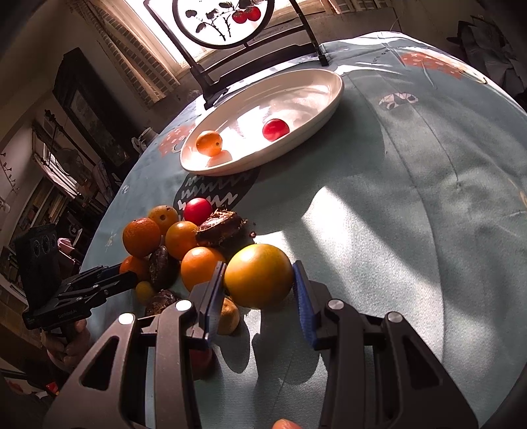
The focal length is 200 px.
I'd like to know the width of the round yellow-orange fruit. Use inches.
Answer: 1.5 inches.
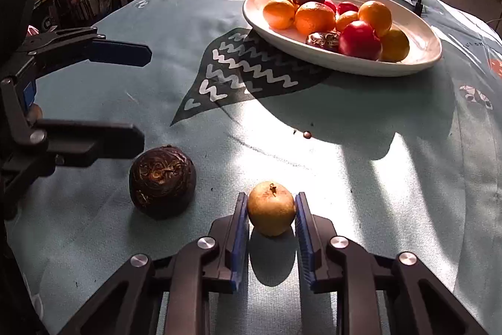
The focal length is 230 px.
I'd like to know the width of the pear. Use inches.
Answer: 0.9 inches.
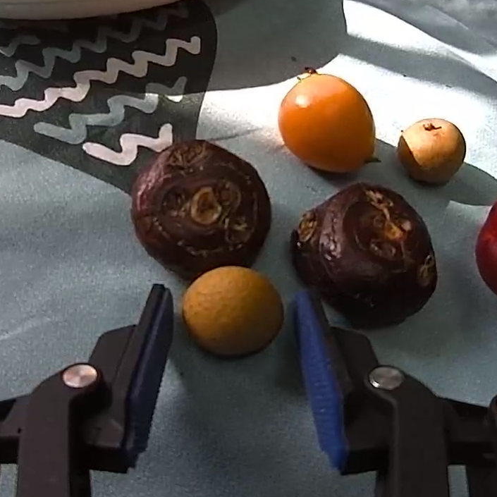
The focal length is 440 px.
I'd like to know the width of the small yellow-brown fruit at (232, 311). Use inches.
Answer: 1.1 inches.
